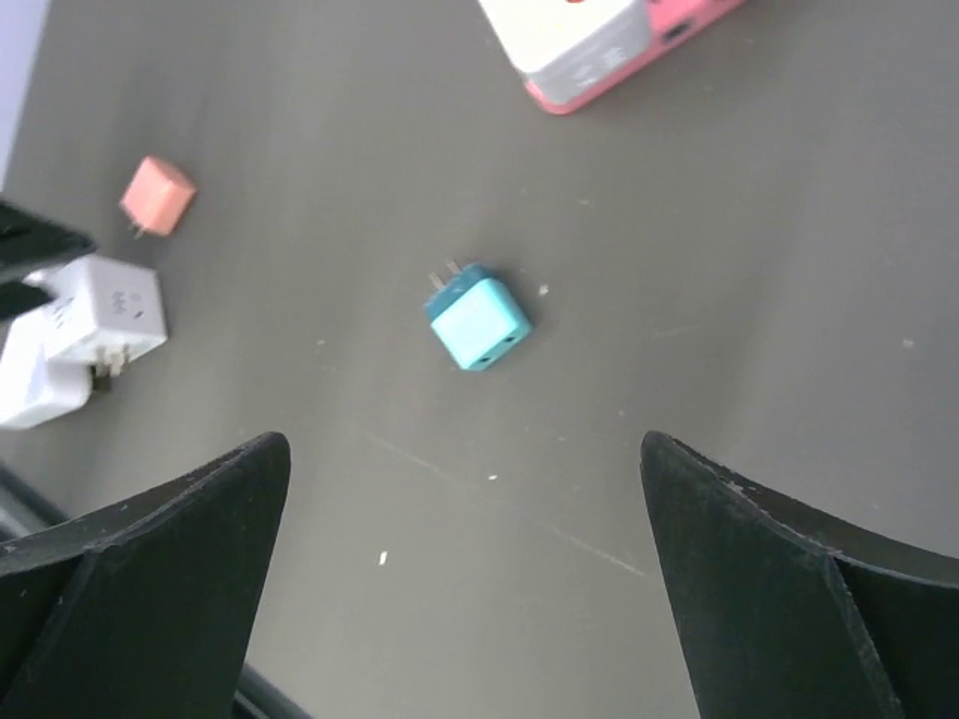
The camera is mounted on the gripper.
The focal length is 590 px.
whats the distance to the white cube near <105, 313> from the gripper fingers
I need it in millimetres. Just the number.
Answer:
374
